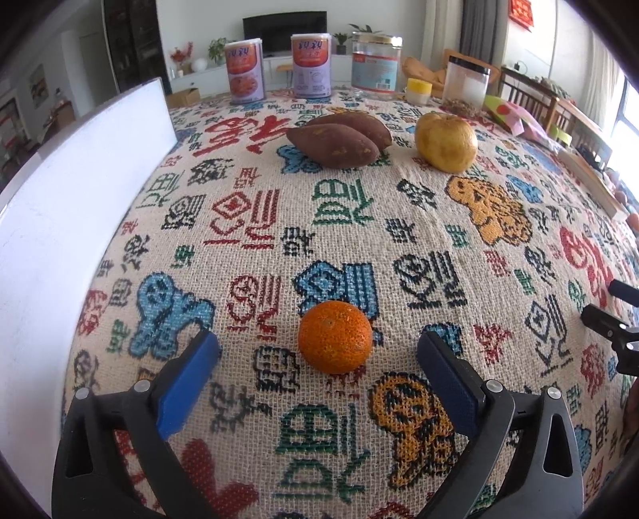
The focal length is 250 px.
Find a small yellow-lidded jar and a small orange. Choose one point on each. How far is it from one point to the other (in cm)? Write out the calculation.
Small yellow-lidded jar: at (418, 90), depth ≈ 32.7 cm
Small orange: at (336, 334), depth ≈ 9.3 cm
Offset in the image plane ≈ 37.4 cm
Depth offset = 32.7 - 9.3 = 23.4 cm
Distance = √(offset in the image plane² + depth offset²) = √(37.4² + 23.4²) = 44.1 cm
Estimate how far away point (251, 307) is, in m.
0.12
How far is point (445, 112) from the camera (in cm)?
34.2
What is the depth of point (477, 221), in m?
0.16
